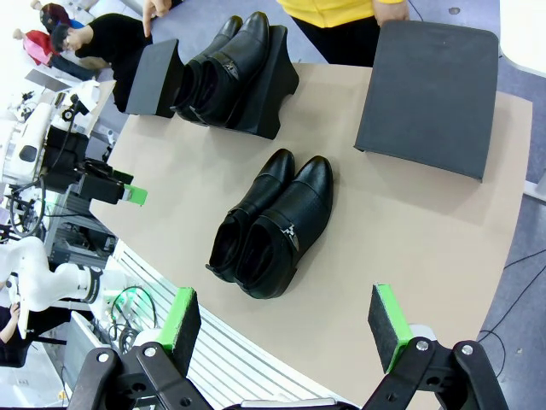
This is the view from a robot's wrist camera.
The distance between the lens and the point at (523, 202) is 40 inches.
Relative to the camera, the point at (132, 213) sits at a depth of 34 inches.
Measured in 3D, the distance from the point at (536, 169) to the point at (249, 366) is 53 inches.
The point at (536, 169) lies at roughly 38 inches from the camera.
